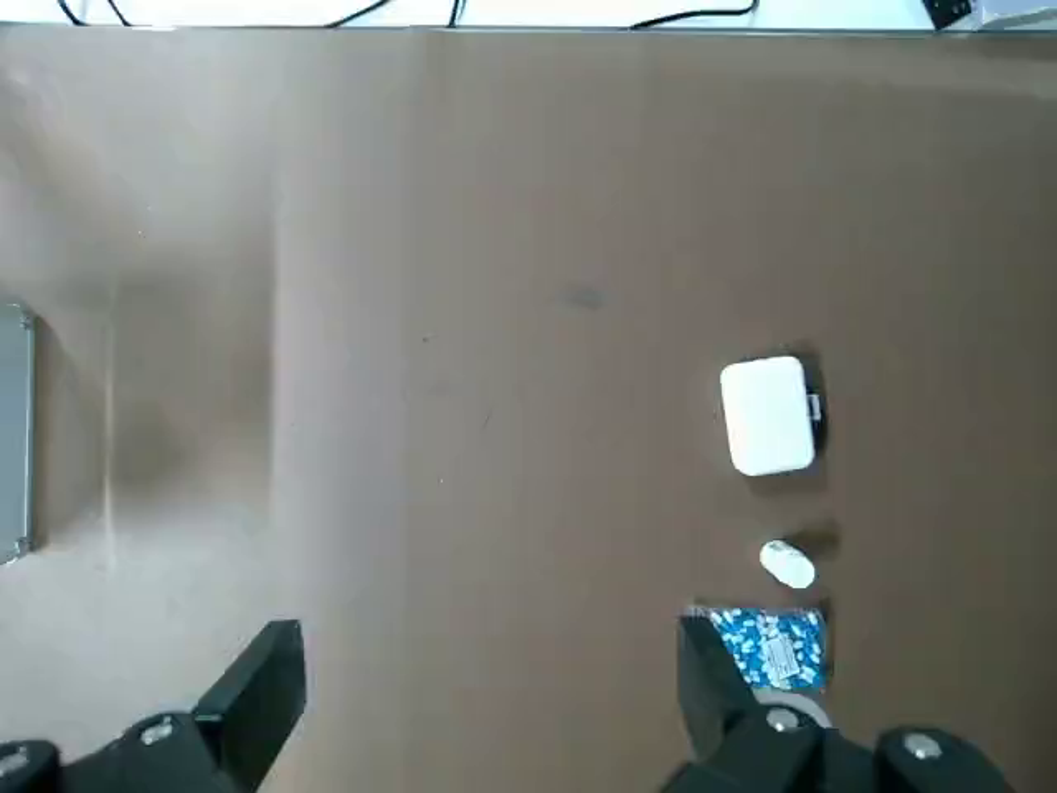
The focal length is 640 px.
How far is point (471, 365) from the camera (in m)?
0.63
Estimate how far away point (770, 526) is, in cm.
63.8
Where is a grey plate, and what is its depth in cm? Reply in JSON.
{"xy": [17, 321], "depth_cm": 60.2}
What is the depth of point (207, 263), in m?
0.63
